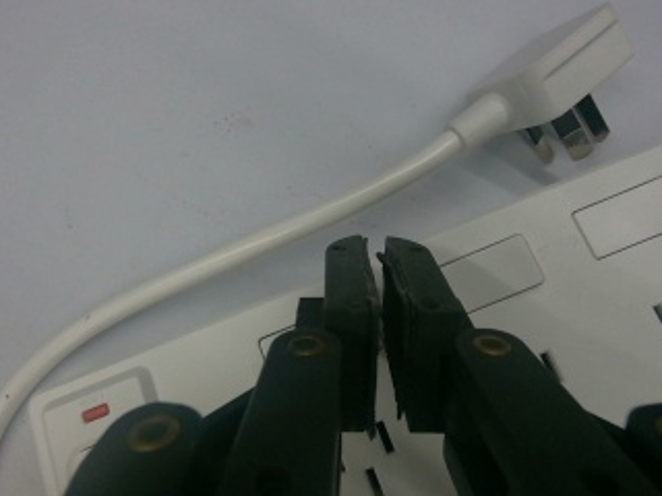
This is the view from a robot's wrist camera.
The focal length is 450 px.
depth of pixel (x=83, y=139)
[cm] Approx. 15.9 centimeters.
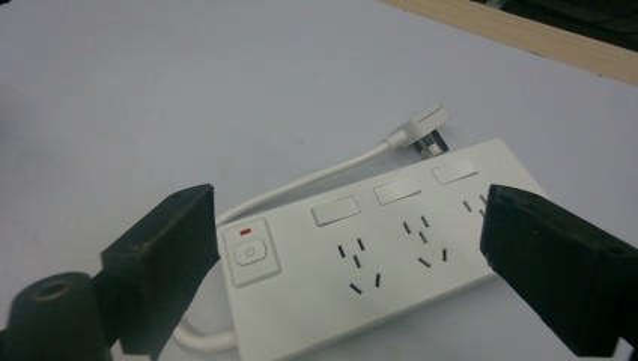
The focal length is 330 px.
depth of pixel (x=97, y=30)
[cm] Approx. 36.1 centimeters.
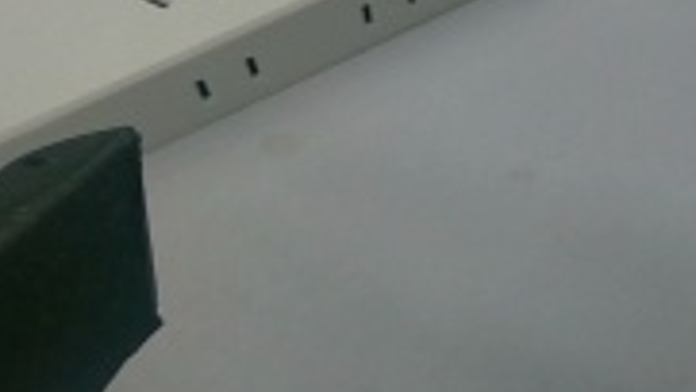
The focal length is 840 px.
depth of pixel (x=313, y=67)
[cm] Approx. 21.4 centimeters.
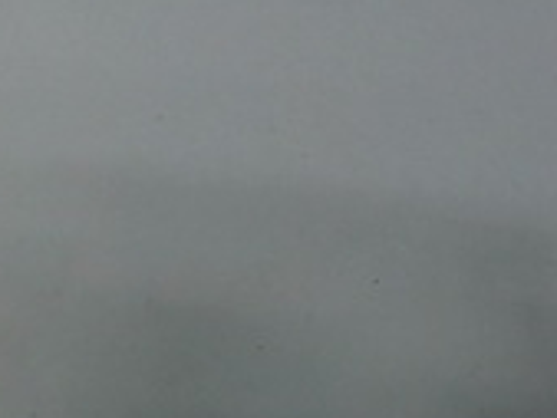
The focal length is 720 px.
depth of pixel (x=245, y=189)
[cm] Approx. 14.1 centimeters.
